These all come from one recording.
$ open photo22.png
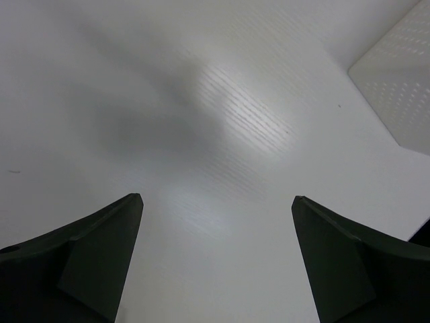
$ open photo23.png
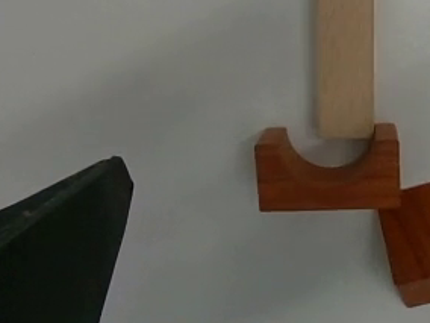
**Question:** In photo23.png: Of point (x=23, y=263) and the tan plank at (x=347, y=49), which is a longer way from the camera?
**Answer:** the tan plank at (x=347, y=49)

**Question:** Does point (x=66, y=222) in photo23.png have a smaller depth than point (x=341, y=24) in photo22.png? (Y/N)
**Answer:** Y

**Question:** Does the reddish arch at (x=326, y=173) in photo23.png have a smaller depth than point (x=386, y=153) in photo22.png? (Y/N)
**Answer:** Y

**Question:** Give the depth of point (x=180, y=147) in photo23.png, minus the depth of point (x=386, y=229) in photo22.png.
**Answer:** -6 cm

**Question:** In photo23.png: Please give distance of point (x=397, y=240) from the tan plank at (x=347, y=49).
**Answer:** 9 cm

